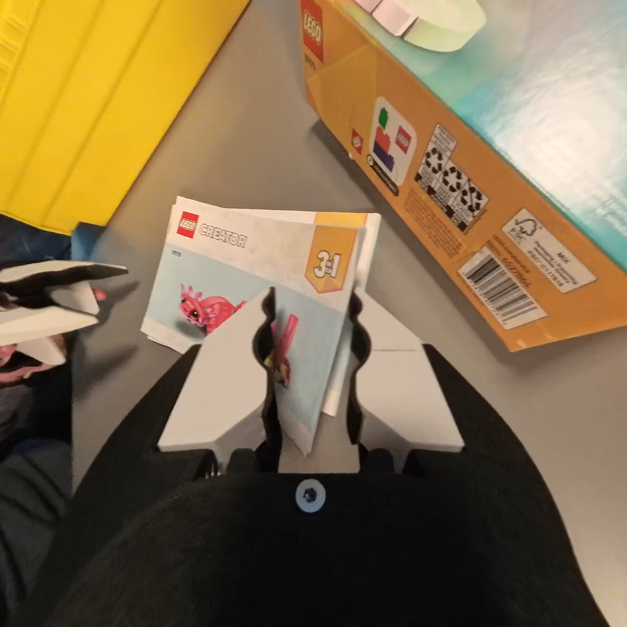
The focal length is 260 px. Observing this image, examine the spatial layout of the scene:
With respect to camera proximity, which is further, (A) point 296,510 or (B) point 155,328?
(B) point 155,328

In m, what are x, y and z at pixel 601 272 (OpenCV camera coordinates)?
(0.078, -0.011, 0.072)

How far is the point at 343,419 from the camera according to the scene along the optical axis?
16.4 cm

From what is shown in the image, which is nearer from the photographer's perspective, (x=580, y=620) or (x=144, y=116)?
(x=580, y=620)

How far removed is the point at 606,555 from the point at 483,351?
0.092 m

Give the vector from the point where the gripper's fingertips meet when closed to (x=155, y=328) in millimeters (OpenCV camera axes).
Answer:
(-147, 27, 92)

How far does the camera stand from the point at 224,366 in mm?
85

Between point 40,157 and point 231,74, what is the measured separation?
17.1 centimetres

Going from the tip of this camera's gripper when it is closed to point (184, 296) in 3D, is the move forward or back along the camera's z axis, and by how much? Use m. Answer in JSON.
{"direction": "forward", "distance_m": 0.078}

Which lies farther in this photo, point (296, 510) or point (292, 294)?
point (292, 294)

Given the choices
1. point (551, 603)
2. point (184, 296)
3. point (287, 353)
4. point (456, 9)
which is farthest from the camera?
point (184, 296)

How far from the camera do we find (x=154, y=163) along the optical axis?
0.881 ft

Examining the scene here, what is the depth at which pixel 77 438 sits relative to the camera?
301 mm

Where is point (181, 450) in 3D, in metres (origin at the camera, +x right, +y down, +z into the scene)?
(-0.031, 0.032, 0.062)

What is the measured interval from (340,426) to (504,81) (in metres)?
0.169

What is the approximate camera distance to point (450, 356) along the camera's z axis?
5.51 inches

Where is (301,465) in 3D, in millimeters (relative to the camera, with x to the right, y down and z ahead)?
(-8, 101, 174)

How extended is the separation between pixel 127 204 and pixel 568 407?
0.392 meters

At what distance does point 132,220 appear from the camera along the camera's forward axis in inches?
11.02

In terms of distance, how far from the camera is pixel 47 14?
16.4 cm

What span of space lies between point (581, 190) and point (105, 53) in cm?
29.9

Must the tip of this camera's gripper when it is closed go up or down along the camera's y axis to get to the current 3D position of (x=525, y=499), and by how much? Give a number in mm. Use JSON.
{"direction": "down", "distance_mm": 51}

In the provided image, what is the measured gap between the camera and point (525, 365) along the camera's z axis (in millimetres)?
126

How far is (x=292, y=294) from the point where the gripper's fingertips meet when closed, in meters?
0.032

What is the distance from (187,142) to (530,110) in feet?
0.879

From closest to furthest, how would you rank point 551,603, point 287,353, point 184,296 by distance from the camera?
point 551,603 < point 287,353 < point 184,296

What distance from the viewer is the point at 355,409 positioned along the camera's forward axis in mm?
72
